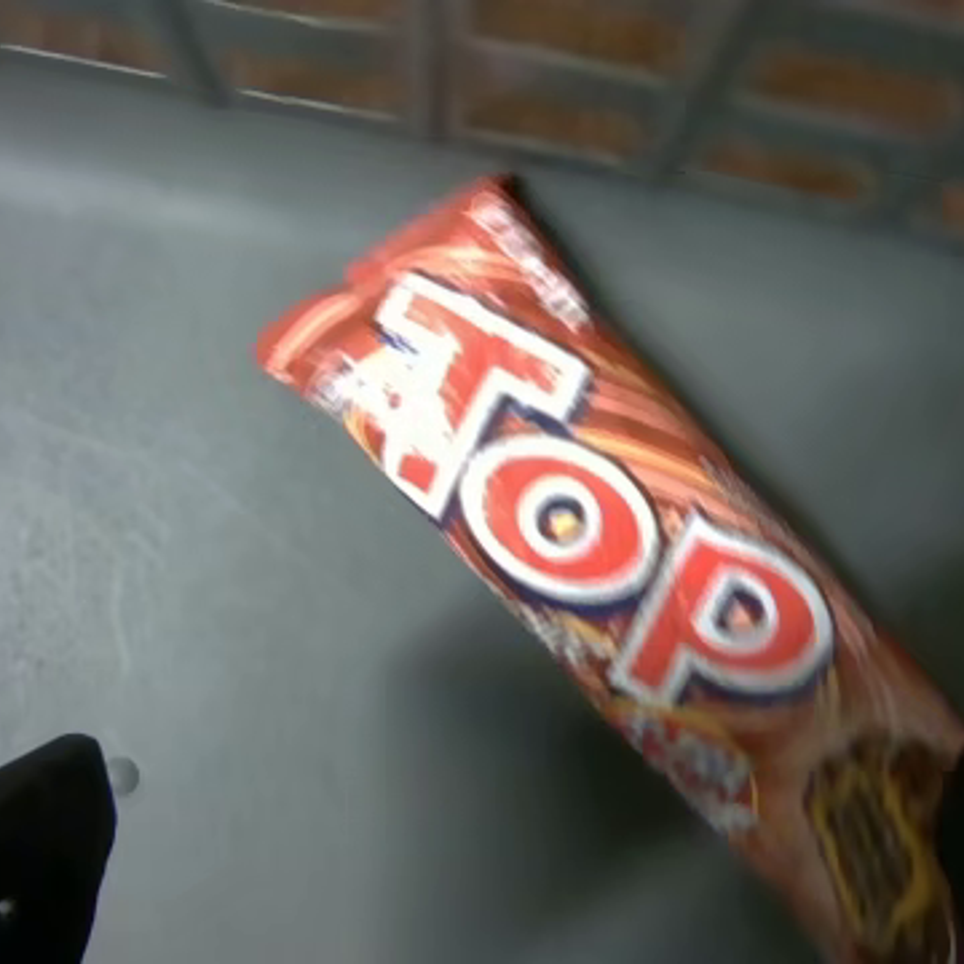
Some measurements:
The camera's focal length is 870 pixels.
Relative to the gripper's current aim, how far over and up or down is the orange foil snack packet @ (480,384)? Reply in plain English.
Jog 5 mm left and 26 mm up.
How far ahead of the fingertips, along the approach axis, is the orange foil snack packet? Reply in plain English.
That'd be 59 mm.
